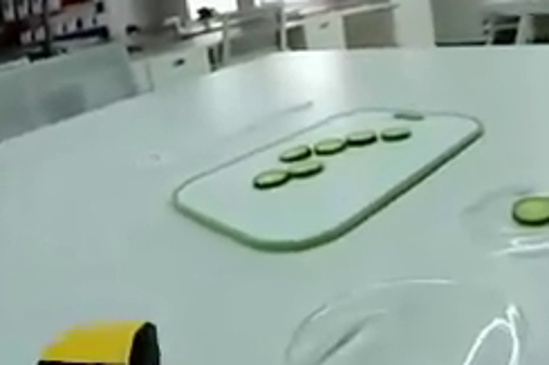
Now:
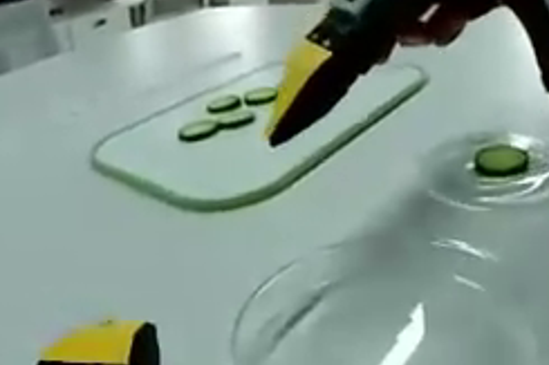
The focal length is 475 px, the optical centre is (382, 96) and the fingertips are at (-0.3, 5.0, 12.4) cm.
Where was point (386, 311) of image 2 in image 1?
[426, 341]
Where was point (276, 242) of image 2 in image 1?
[336, 279]
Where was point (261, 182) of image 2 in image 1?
[326, 226]
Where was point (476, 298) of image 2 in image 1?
[503, 333]
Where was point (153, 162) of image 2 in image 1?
[229, 206]
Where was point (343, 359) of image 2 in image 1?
out of view
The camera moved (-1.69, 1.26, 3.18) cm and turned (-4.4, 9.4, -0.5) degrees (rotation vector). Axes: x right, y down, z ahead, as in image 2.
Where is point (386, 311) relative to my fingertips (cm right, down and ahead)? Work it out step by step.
Same point in image 1: (426, 341)
Lens distortion: large, but it mostly cancels out here
Corrected for the turn = (426, 341) rotated by (4.4, -9.4, 0.5) degrees = (346, 296)
Shift in x = 346 − 386 = -40 px
Pixels from centre = 346 − 382 = -36 px
Depth = (focal length × move right − pixels from centre × move ahead) ÷ shift = (475 × (-1.69) − (-36) × 3.18) ÷ (-40) = (-802.75 − (-114.48)) ÷ (-40) = -688.27 ÷ (-40) = 17.2 cm
Right of the camera ≈ 0.2 cm
Down from the camera ≈ 8.4 cm
From the fingertips = (right, down, depth) − fingertips = (0.2, 8.4, 17.2) − (-0.3, 5.0, 12.4) = (0.5, 3.4, 4.8) cm
Would the fingertips close on that exact spot? no
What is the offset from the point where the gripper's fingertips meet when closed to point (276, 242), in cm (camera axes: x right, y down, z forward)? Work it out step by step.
Same point in image 1: (336, 279)
Lens distortion: too large to triangulate
Estimated depth ≈ 22.6 cm
Right of the camera ≈ -5.3 cm
Down from the camera ≈ 7.4 cm
From the fingertips = (right, down, depth) − fingertips = (-5.3, 7.4, 22.6) − (-0.3, 5.0, 12.4) = (-5.0, 2.4, 10.2) cm
Would the fingertips close on that exact spot? no
